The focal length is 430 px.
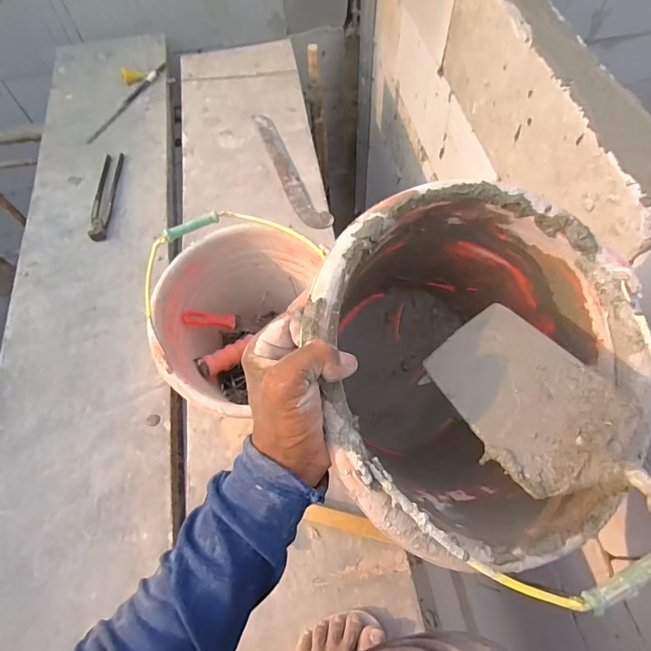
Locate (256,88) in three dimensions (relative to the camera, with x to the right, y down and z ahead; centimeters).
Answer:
(-17.8, -61.5, 110.9)

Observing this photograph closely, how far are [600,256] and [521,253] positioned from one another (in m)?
0.06

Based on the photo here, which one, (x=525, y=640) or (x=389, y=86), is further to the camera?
(x=389, y=86)

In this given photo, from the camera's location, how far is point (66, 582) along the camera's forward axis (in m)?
0.60

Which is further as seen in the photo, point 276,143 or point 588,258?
point 276,143

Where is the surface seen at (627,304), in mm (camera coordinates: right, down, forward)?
(241, -17, 341)

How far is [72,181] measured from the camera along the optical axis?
3.202 ft

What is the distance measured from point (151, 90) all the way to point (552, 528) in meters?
1.28

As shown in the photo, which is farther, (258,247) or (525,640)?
(525,640)

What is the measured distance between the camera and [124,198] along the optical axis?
937 mm

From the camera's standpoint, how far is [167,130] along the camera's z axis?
41.39 inches

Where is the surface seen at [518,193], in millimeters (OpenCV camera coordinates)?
(152, -104, 337)

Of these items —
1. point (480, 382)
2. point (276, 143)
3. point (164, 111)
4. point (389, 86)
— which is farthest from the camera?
point (389, 86)

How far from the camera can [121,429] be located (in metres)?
0.69

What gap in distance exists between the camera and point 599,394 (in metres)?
0.31

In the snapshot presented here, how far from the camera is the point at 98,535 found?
0.62m

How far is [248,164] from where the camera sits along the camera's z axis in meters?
0.97

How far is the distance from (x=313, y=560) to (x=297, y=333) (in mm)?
442

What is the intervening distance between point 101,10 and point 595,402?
5.317 ft

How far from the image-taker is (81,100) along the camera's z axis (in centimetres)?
112.9

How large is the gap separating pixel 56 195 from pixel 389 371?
0.89 metres

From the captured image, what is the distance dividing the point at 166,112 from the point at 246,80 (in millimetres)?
225

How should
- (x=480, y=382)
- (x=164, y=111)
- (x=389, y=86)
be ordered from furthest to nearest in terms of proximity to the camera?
(x=389, y=86) → (x=164, y=111) → (x=480, y=382)
